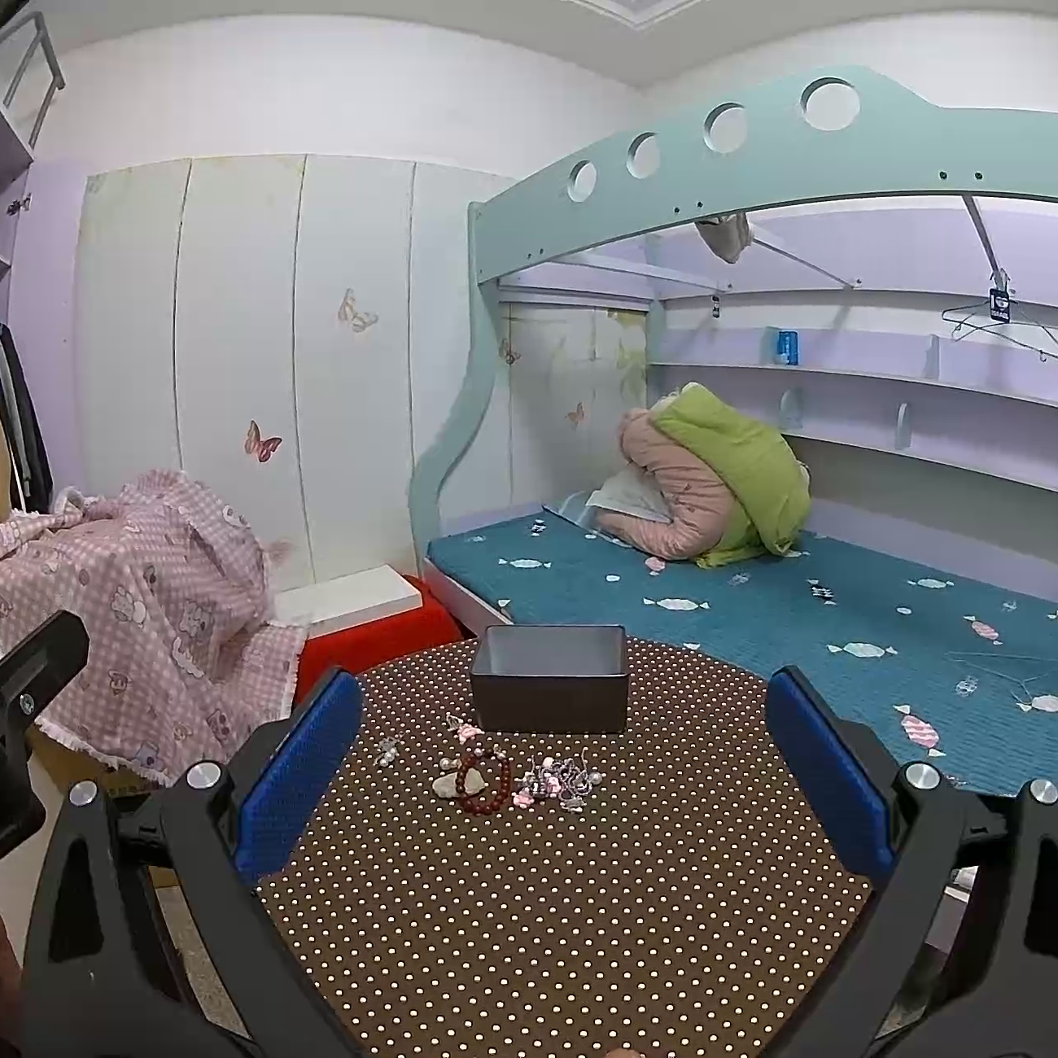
The open dark grey box @ (551, 680) measures 14.3 cm across.
Of the bunk bed @ (806, 618) and the brown polka-dot table @ (563, 911), the one with the larger depth is the bunk bed.
Taking depth into account, the bunk bed @ (806, 618) and the brown polka-dot table @ (563, 911) are 110.8 cm apart.
